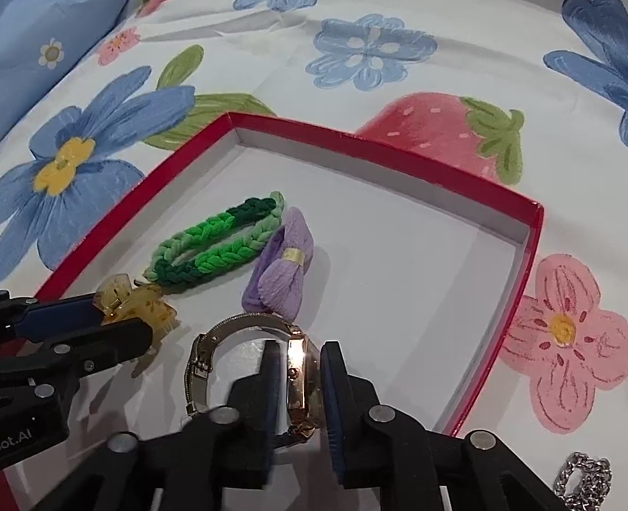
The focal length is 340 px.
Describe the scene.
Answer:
A shallow white box with a red rim sits on a white sheet printed with flowers and a strawberry. Inside are a green braided loop, a purple hair tie, a yellowish translucent clip and a metal watch. Black gripper jaws reach in around the watch and the clip, and a silver chain lies on the sheet outside the box.
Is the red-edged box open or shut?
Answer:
It is open, with its inside in view.
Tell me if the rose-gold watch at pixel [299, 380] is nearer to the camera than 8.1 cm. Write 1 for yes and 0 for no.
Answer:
0
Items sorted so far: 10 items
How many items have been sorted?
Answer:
10 items
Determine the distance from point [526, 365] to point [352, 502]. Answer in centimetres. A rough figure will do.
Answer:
9 cm
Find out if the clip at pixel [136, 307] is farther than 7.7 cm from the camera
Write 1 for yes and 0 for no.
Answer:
1
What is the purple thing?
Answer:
It looks like a fabric hair tie with a small gold band around it.
